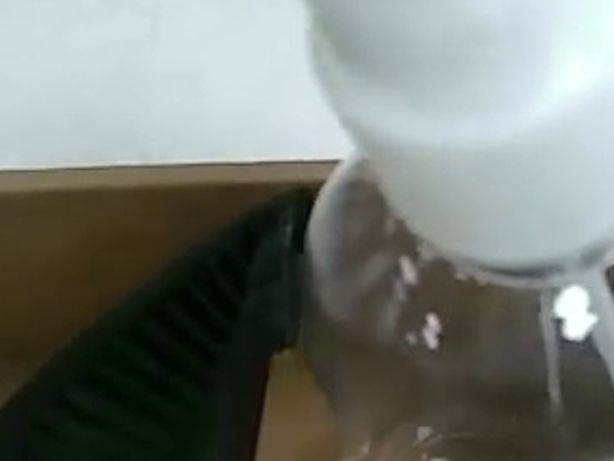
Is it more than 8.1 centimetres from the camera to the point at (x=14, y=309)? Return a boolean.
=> True
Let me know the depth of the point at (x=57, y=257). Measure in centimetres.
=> 15.3
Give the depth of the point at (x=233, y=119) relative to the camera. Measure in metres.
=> 0.221
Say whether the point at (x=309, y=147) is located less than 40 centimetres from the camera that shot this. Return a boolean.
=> True
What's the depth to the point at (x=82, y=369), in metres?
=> 0.101
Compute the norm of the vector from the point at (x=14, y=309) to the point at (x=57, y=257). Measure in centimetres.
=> 2.0
